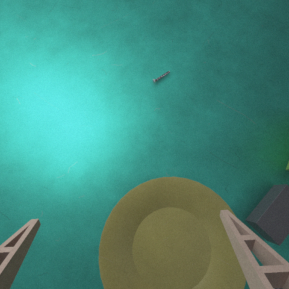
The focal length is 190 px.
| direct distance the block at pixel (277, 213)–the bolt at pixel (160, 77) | 21 centimeters. |
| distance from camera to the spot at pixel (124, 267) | 20 centimeters. |
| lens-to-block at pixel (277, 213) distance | 20 centimeters. |
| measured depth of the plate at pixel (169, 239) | 21 centimeters. |
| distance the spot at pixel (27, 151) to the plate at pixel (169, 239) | 20 centimeters. |
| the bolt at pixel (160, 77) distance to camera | 26 centimeters. |
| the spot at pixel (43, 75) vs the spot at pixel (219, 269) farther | The spot at pixel (43, 75). |
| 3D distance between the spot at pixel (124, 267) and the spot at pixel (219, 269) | 10 centimeters. |
